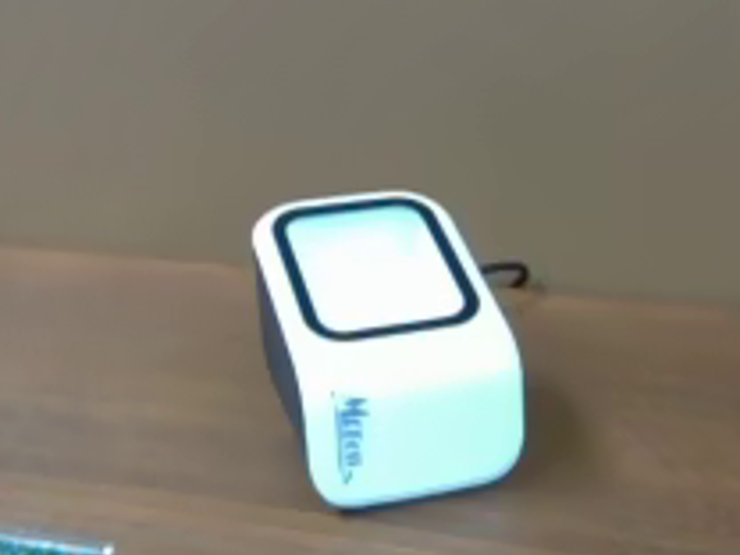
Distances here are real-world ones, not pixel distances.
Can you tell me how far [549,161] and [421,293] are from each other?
7.20 inches

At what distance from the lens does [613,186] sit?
612 millimetres

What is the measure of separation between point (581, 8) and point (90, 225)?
0.321m

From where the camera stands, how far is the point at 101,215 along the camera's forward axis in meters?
0.703

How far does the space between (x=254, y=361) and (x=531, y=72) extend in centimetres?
20.5

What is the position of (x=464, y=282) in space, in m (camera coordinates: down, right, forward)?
(0.002, 0.039, 0.471)

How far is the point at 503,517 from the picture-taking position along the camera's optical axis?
44.2 centimetres

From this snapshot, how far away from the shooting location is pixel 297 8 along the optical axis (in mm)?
617

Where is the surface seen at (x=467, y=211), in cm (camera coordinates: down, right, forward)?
(-3.6, 5.4, 64.0)

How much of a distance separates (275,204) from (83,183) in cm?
12.1

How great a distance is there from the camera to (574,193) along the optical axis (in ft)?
2.035

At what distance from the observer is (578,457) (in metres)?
0.482

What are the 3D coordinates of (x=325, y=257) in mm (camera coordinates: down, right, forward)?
(-8, -18, 477)

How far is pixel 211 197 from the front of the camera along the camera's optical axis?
0.678 meters

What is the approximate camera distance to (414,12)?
60.1 centimetres

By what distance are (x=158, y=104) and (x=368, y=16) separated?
0.136 m

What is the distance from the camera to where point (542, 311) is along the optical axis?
617mm
